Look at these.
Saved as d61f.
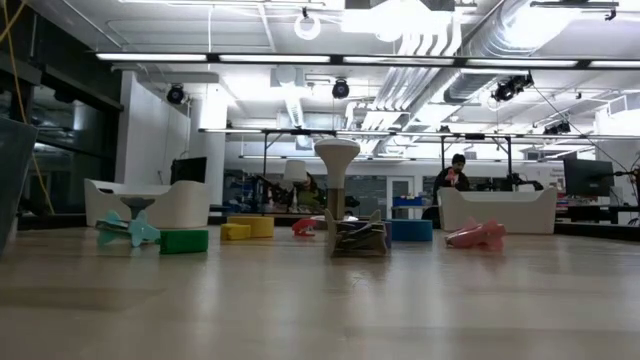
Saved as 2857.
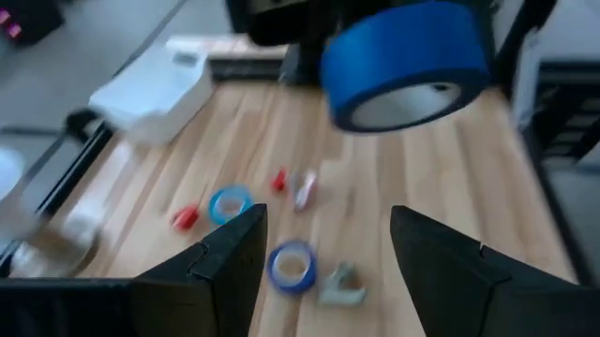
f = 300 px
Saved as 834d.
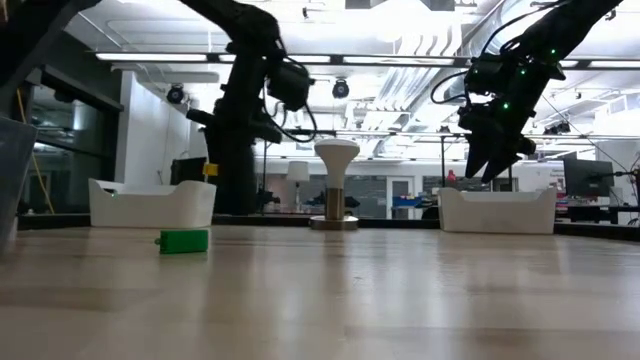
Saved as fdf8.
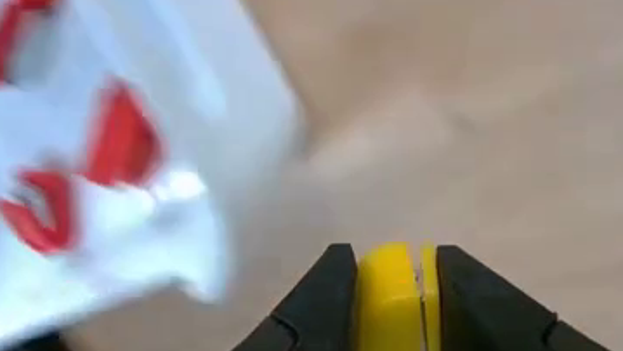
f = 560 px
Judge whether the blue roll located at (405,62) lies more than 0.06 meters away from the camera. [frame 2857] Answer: Yes.
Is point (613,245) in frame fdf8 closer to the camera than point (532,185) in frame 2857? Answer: Yes.
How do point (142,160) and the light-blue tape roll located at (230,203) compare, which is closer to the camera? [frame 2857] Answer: The light-blue tape roll located at (230,203).
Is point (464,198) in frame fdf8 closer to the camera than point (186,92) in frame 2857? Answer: Yes.
